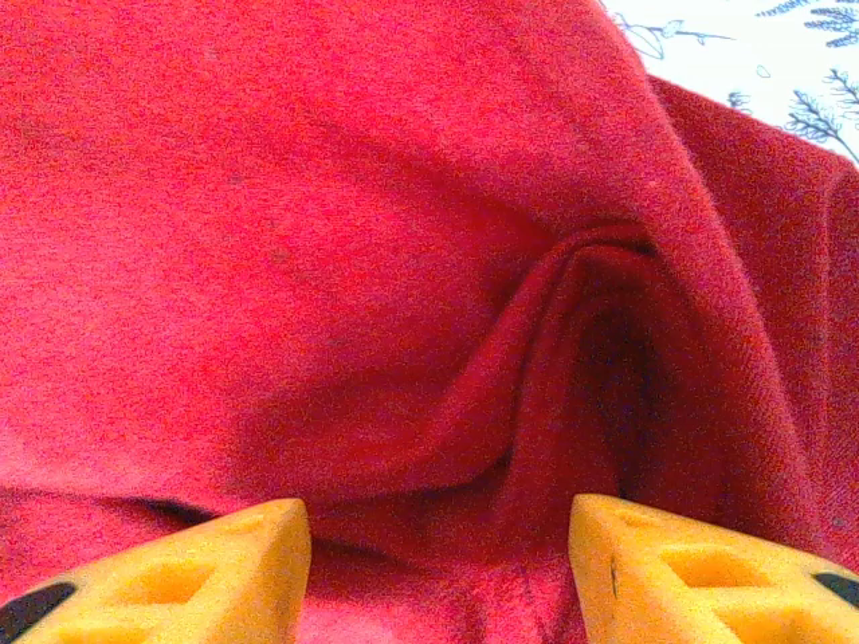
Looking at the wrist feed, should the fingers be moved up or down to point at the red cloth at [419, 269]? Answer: Up.
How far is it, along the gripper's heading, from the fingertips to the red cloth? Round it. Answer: Approximately 3 cm.
